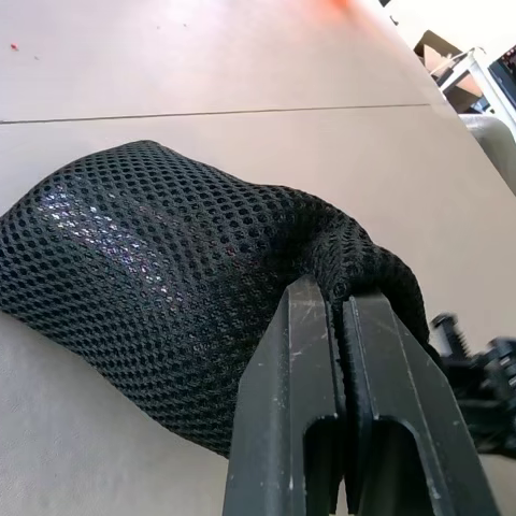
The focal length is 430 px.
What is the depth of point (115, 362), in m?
0.133
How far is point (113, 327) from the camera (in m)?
0.129
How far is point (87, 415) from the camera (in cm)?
15.5
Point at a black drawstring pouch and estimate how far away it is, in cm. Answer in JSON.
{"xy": [148, 291], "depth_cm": 12.0}
